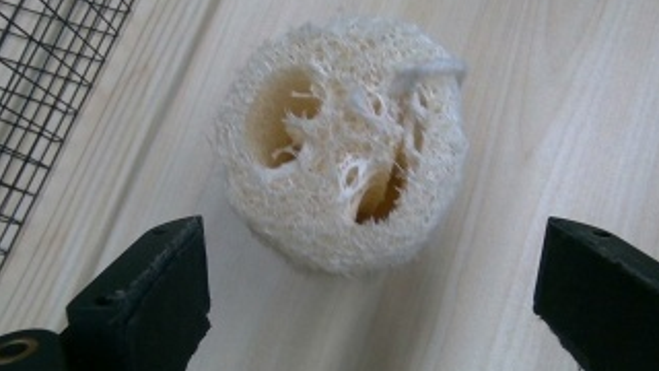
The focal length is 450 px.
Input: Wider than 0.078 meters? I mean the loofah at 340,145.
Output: no
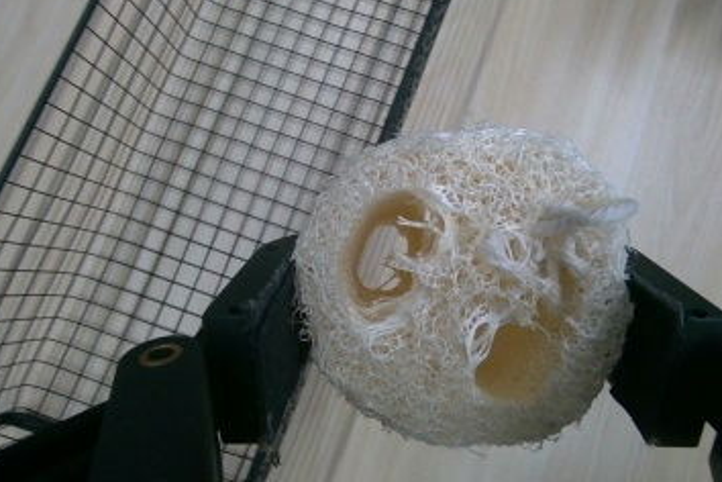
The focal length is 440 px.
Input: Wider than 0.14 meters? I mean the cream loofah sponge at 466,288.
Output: no
